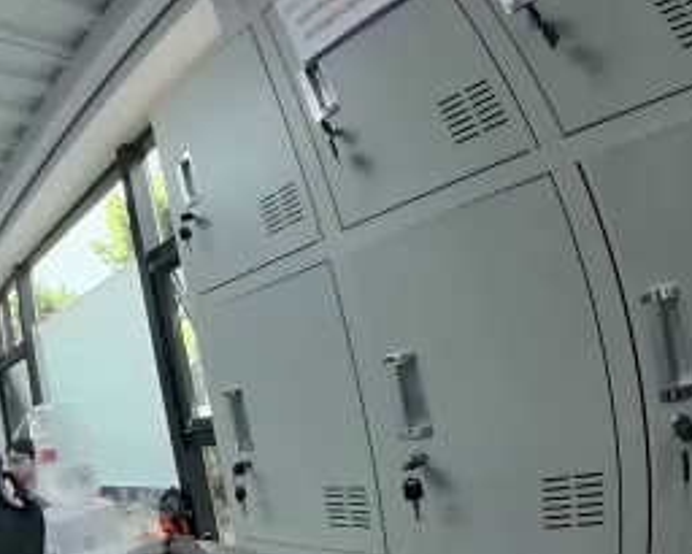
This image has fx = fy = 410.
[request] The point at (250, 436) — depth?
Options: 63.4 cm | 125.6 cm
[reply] 63.4 cm
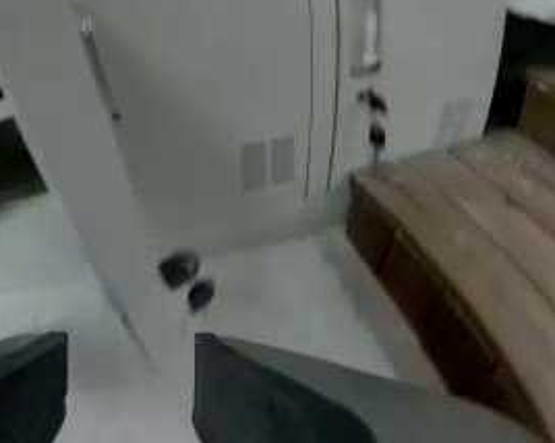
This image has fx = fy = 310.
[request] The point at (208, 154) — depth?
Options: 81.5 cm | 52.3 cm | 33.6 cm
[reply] 33.6 cm
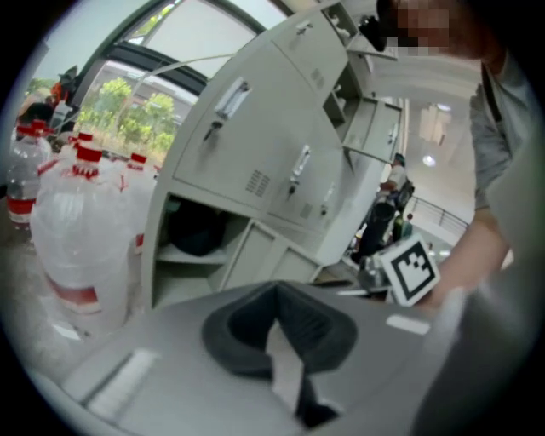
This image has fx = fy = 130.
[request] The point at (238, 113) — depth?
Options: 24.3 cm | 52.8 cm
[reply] 24.3 cm
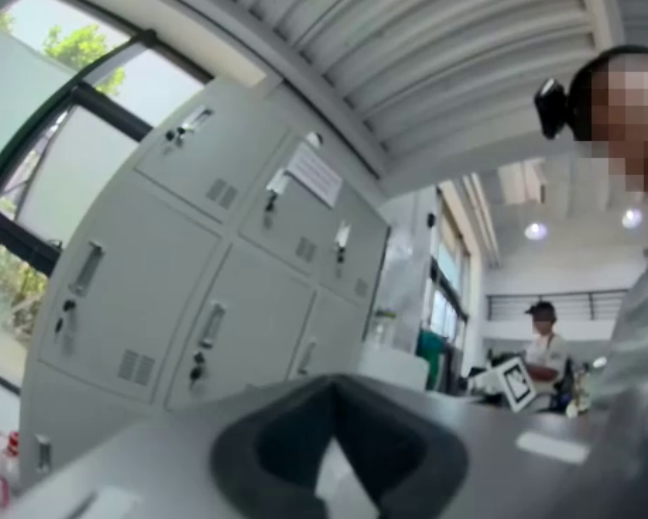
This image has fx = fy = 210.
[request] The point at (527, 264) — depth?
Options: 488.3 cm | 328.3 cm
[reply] 488.3 cm
